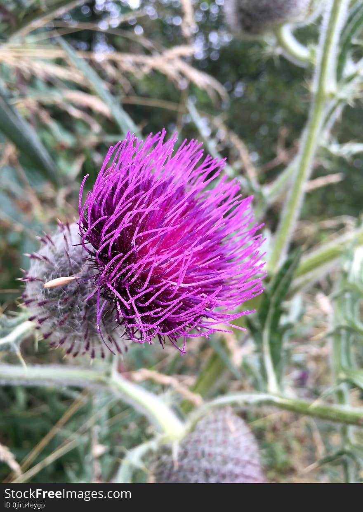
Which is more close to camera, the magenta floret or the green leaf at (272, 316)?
the magenta floret
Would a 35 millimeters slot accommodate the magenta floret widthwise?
no
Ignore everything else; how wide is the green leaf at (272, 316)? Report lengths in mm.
about 12 millimeters
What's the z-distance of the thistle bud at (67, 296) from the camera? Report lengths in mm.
about 153 millimeters
